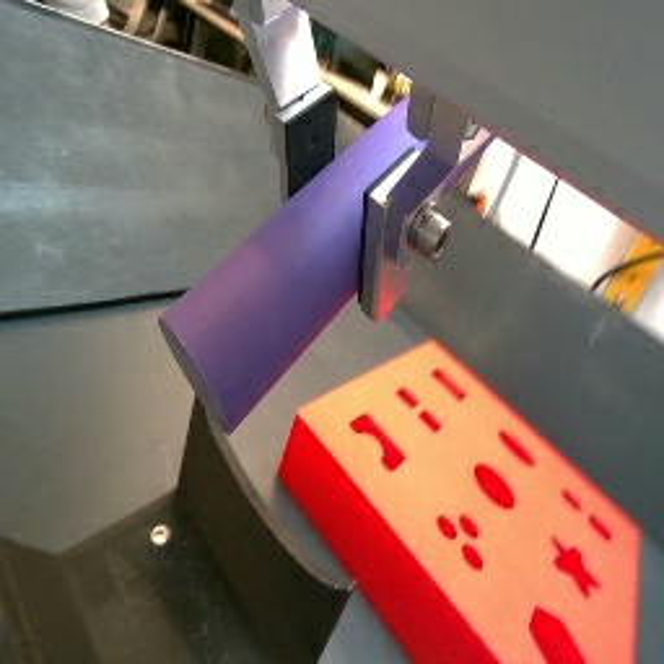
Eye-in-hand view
How far back from the lens is the point at [439, 281]?
[a] 124.3 cm
[b] 560.4 cm
[c] 58.5 cm
[d] 264.0 cm
[c] 58.5 cm
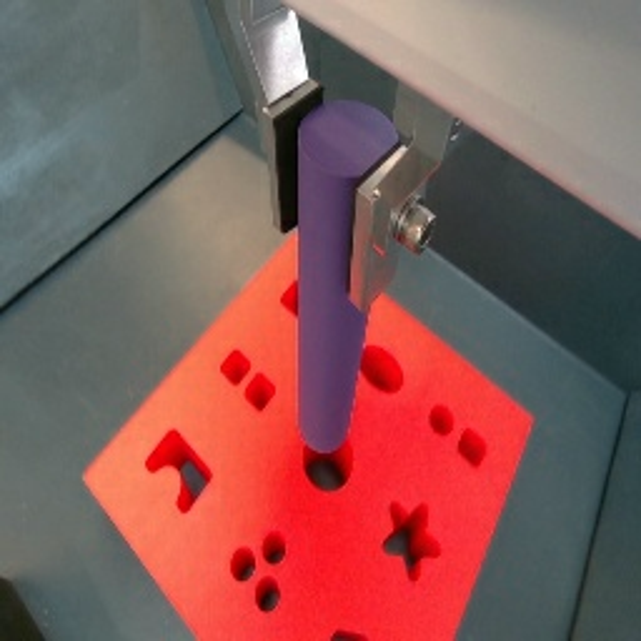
How far back from the lens is the point at [376, 542]?
[a] 25.0 cm
[b] 13.3 cm
[a] 25.0 cm
